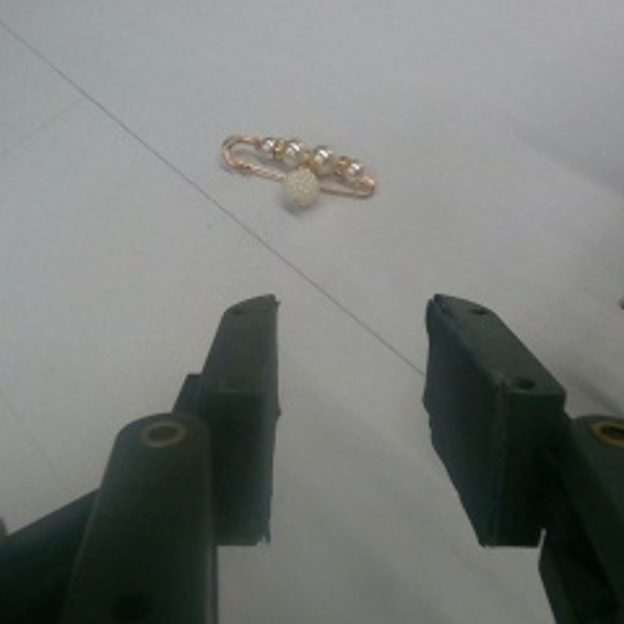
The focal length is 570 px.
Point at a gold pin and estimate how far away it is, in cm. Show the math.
Location: (313, 170)
Edges: (222, 157), (372, 190)
Size in the image = sqrt((372 - 222)^2 + (190 - 157)^2) = 154 px
Real size ≈ 5.6 cm
Distance = focal length * real size / size in the image = 570 * 5.6 / 154 = 20.7 cm
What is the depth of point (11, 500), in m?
0.157
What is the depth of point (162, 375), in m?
0.168
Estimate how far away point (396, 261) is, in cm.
17.6
